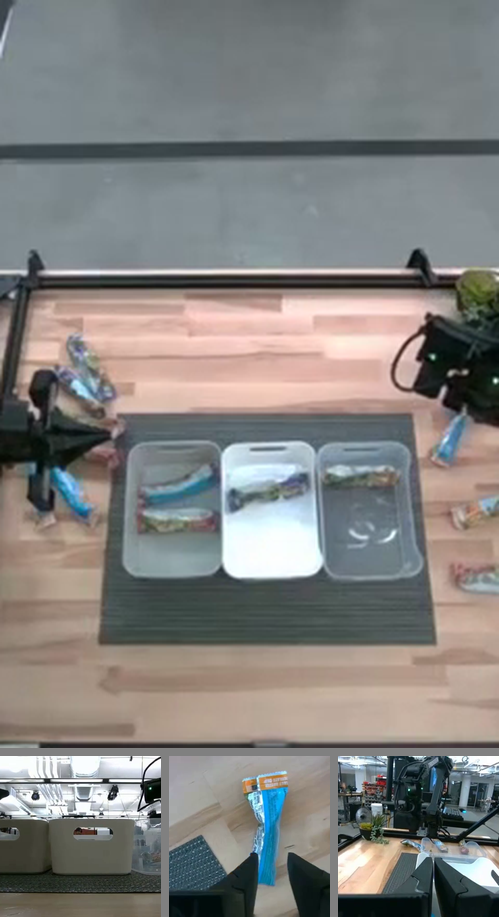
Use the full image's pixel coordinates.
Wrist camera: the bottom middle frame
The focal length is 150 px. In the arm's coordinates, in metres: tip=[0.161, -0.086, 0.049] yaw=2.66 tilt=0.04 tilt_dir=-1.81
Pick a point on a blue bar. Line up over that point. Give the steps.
Blue bar: pixel (267, 832)
Where the gripper would land: (273, 844)
Gap right in the picture ≈ -0.006 m
Gap up in the picture ≈ 0.012 m
Picture right, in the arm's axes = (cos(yaw), sin(yaw)) = (cos(2.66), sin(2.66)) = (-0.886, 0.463)
Picture up, in the arm's axes = (-sin(yaw), cos(yaw)) = (-0.463, -0.886)
Move = gap right * picture right + gap up * picture up = -0.006 * (-0.886, 0.463) + 0.012 * (-0.463, -0.886) = (0.000, -0.013) m
New position = tip + move = (0.161, -0.086) + (0.000, -0.013) = (0.161, -0.099) m
Distance to move = sqrt(0.000^2 + (-0.013)^2) = 0.013 m
Lined up before moving (within 0.02 m)? 0.013 < 0.02, so yes
